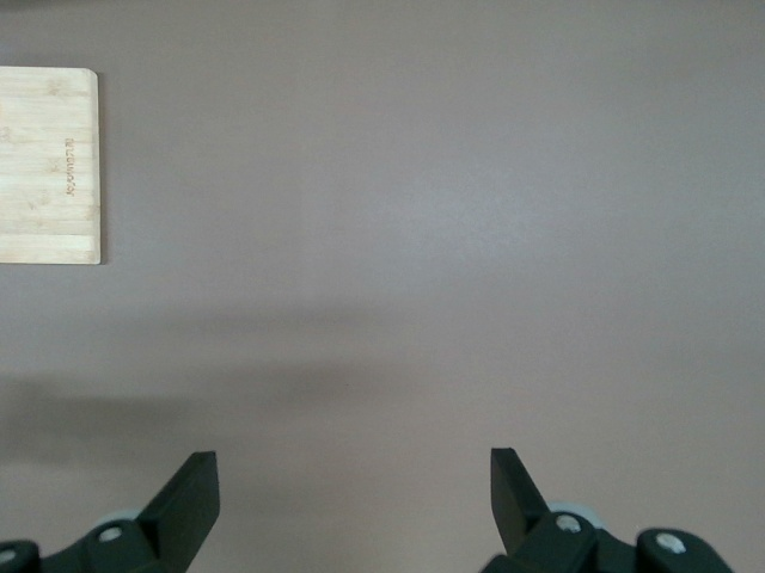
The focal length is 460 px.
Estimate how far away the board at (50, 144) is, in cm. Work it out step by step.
True span: about 23.6 cm
Edge pixels: (50, 68), (50, 263)
Span in pixels = 263 - 68 = 195 px
Distance from the camera = focal length * true span / span in pixels = 460 * 23.6 / 195 = 55.7 cm
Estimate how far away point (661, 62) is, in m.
0.57
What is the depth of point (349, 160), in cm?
57.6
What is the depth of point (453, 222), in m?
0.58
